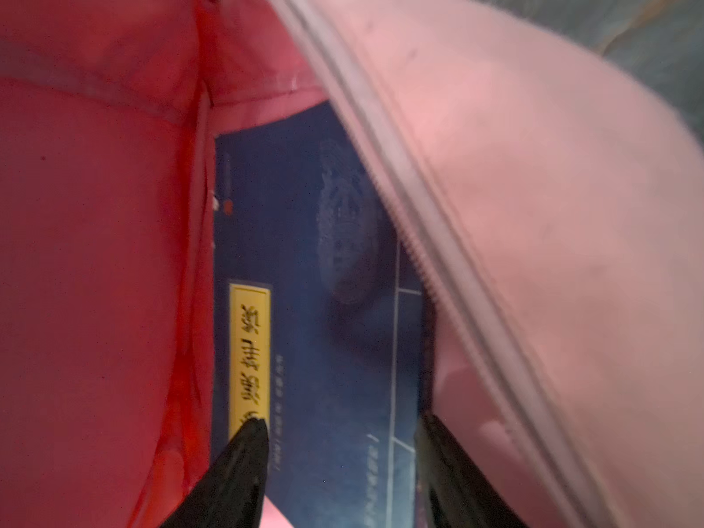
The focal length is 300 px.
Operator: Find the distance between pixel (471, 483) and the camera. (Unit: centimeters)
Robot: Close to 6.5 centimeters.
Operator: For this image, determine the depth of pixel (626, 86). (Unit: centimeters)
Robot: Pixel (626, 86) sits about 8.4 centimeters away.
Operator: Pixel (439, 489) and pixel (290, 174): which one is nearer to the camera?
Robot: It looks like pixel (439, 489) is nearer.
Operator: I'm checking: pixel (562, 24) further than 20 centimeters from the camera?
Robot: No
